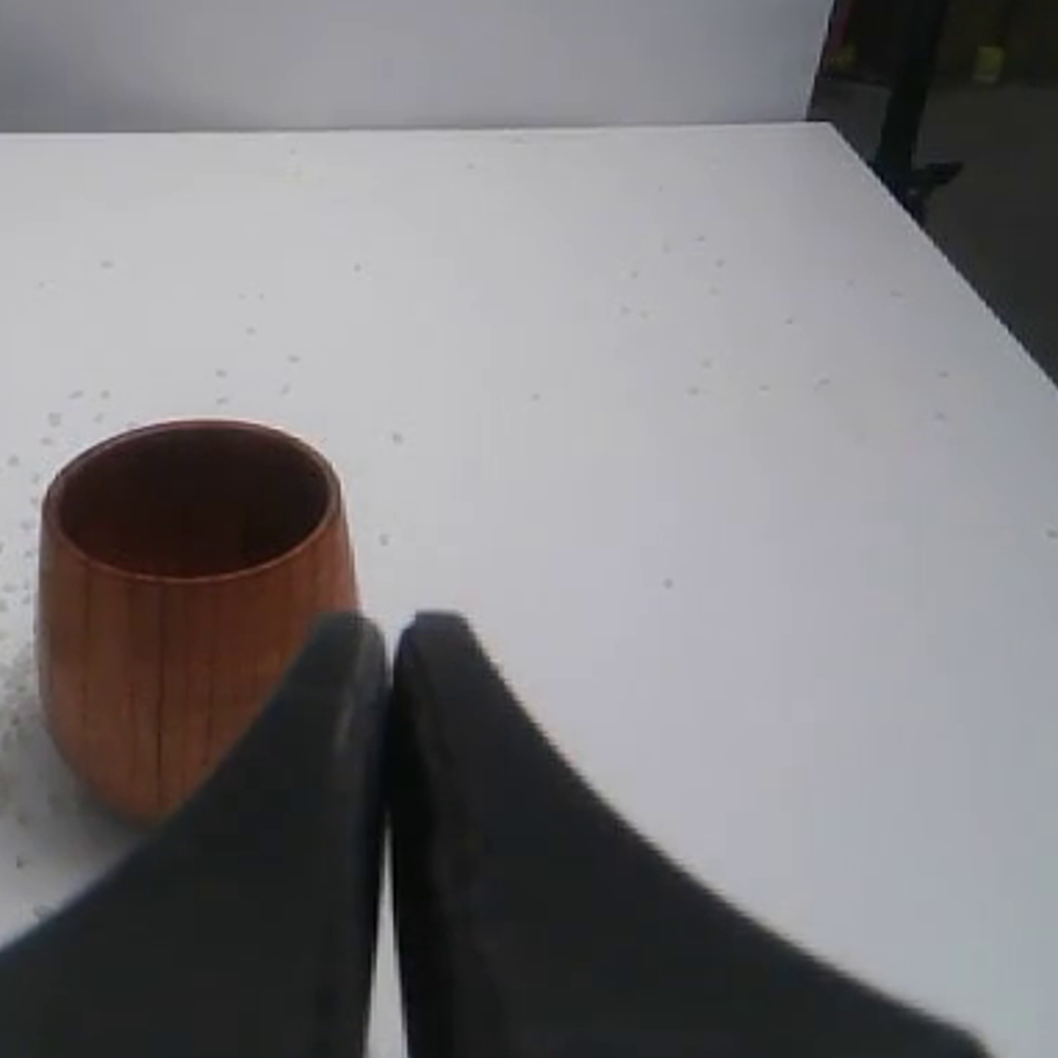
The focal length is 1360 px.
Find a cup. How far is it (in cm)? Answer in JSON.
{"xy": [189, 607], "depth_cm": 28.5}
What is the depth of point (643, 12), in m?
0.68
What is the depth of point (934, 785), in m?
0.34
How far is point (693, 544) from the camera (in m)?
0.42
